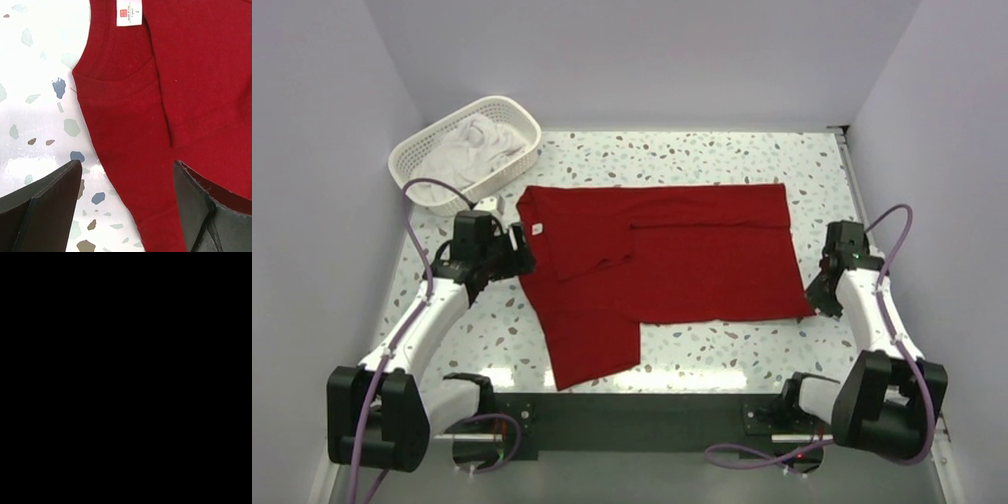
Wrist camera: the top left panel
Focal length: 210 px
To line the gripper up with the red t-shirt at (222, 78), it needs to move 4.2 inches to the right.
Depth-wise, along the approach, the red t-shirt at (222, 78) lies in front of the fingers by 5.0 inches.
